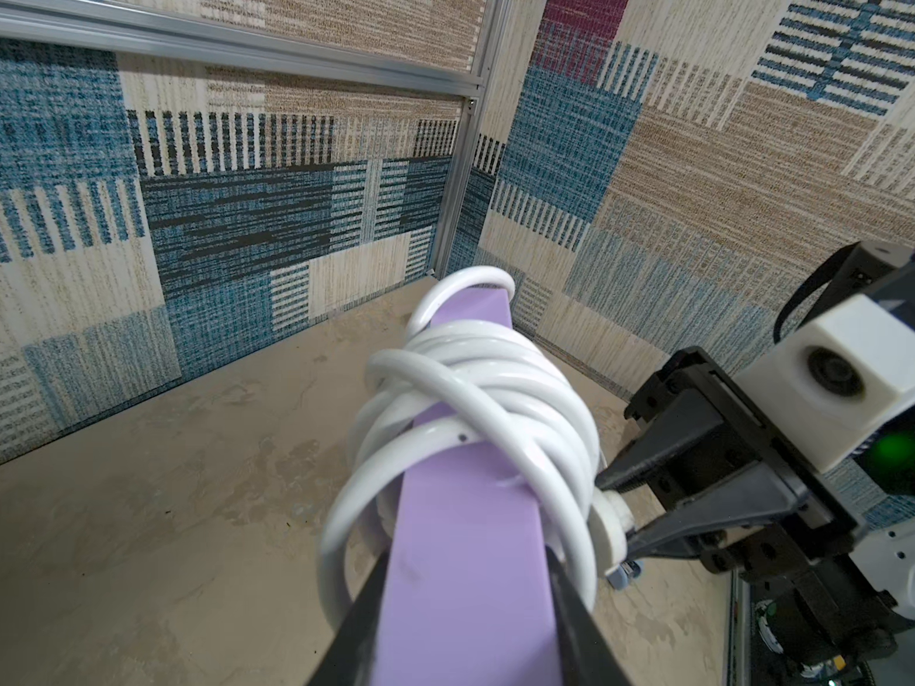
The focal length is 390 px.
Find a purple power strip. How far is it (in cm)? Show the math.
Location: (465, 622)
Endpoints: (387, 572), (547, 572)
Apparent span = 547 - 387 = 160 px
True span ~ 3.0 cm
Distance = focal length * true span / apparent span = 390 * 3.0 / 160 = 7.3 cm
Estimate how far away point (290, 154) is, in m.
0.515
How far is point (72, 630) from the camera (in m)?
0.318
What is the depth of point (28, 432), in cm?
40.3
